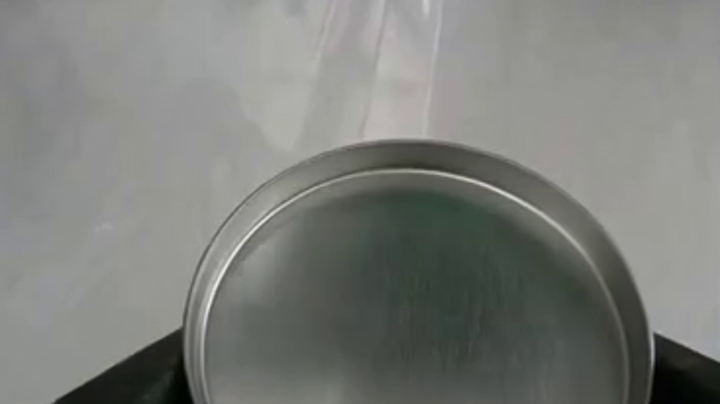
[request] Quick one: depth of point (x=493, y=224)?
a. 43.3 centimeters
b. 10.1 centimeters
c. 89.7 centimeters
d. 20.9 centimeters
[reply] b
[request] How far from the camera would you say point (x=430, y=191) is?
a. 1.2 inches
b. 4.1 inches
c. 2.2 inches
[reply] b
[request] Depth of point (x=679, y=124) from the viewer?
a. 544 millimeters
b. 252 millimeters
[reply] b
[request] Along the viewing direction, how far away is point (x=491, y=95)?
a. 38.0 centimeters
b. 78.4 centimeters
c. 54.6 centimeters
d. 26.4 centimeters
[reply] d
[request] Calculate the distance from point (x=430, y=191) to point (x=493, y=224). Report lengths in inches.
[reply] 0.4 inches.
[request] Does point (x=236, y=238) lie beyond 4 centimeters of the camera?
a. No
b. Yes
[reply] b
